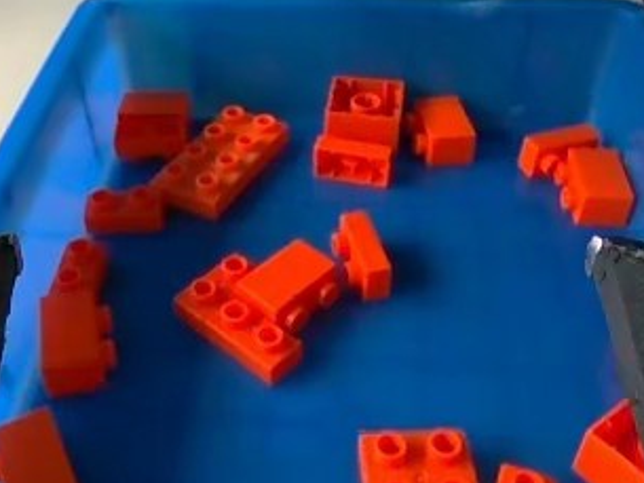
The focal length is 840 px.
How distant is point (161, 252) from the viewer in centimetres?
30.1

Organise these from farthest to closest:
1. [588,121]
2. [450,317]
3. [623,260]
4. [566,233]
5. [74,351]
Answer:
[588,121]
[566,233]
[450,317]
[74,351]
[623,260]

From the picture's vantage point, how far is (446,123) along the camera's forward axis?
0.34 m

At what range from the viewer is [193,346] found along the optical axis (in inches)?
10.55

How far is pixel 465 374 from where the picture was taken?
0.869 feet

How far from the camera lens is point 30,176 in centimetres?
26.0

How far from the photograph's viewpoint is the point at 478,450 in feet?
0.80

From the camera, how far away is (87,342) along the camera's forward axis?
9.85 inches

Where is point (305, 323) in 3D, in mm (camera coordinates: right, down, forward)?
(-6, 27, 277)

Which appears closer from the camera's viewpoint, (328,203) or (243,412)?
(243,412)

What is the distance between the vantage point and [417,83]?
14.14 inches

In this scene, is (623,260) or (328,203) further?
(328,203)

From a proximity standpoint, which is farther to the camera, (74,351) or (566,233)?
(566,233)

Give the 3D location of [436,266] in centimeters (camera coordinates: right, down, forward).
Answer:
(3.9, 0.9, 30.0)

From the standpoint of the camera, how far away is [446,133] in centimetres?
33.7

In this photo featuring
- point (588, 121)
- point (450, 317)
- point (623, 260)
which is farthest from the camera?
point (588, 121)

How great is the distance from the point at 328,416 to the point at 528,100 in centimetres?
18.1

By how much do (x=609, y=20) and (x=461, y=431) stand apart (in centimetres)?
19.2

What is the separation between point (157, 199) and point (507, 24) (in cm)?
16.0

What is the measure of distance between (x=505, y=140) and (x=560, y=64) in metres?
0.04

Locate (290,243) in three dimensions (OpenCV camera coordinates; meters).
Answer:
(-0.011, 0.001, 0.285)

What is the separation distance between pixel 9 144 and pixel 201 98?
0.12 meters
